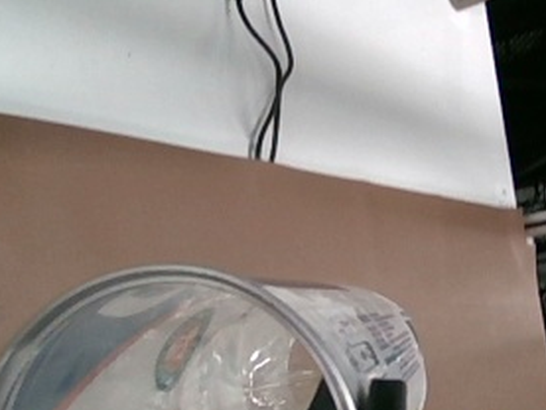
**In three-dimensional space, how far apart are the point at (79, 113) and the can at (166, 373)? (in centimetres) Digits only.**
51.8

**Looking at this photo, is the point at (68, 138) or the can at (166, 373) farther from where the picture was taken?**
point at (68, 138)

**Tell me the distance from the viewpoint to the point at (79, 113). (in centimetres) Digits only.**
68.2

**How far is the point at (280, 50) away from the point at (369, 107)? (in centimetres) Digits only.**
18.5

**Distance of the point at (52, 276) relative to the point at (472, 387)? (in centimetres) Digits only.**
69.1

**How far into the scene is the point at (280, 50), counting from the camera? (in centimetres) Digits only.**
91.6

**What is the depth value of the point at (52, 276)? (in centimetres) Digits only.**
62.4

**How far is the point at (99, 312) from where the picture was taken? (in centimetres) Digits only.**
17.9

